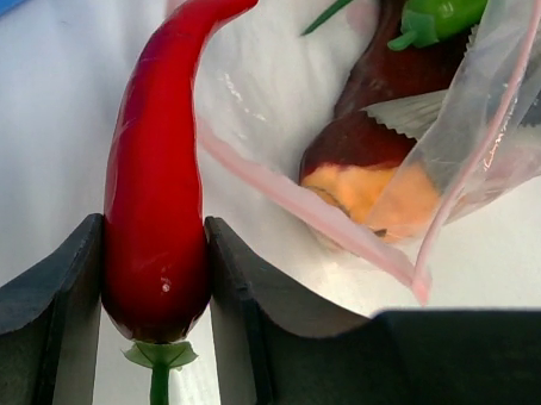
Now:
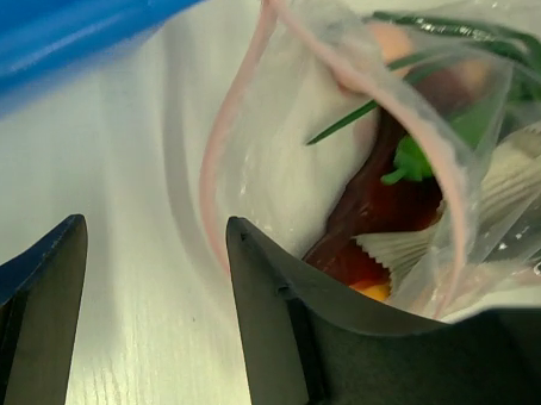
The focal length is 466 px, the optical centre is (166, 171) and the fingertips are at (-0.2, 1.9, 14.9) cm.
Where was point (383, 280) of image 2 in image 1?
[410, 156]
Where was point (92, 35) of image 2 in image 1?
out of view
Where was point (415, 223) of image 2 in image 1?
[437, 87]
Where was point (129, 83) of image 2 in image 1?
[73, 9]
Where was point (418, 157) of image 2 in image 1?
[431, 12]
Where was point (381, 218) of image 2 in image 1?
[397, 92]
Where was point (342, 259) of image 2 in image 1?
[355, 136]
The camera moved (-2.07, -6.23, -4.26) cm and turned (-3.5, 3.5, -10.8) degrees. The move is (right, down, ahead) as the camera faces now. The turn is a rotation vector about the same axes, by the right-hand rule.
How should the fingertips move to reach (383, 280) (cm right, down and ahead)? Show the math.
Same point in image 1: (410, 156)
Lens distortion: small
Without the rotation = (410, 156) rotated by (3.5, -3.5, 10.8) degrees = (376, 171)
Shift in y = 171 − 280 = -109 px
Pixels from centre = 171 − 171 = 0 px
Depth = (focal length × move down − pixels from centre × move ahead) / shift = (466 × (-6.23) − 0 × (-4.26)) / (-109) = (-2903.18 − 0) / (-109) = -2903.18 / (-109) = 26.6 cm
Right of the camera = (x − centre x) × depth / focal length = (383 − 166) × 26.6 / 466 = 12.4 cm
Down from the camera = (y − centre y) × depth / focal length = (280 − 171) × 26.6 / 466 = 6.2 cm
From the fingertips = (right, down, depth) − fingertips = (12.4, 6.2, 26.6) − (-0.2, 1.9, 14.9) = (12.6, 4.3, 11.7) cm
Between the fingers? no
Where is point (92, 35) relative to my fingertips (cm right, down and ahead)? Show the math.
Same point in image 1: out of view, so can't triangulate
Estimated depth ≈ 14.8 cm
Right of the camera = (x − centre x) × depth / focal length = (92 − 166) × 14.8 / 466 = -2.4 cm
Down from the camera = (y − centre y) × depth / focal length = (35 − 171) × 14.8 / 466 = -4.3 cm
From the fingertips = (right, down, depth) − fingertips = (-2.4, -4.3, 14.8) − (-0.2, 1.9, 14.9) = (-2.2, -6.2, -0.1) cm
Between the fingers? no
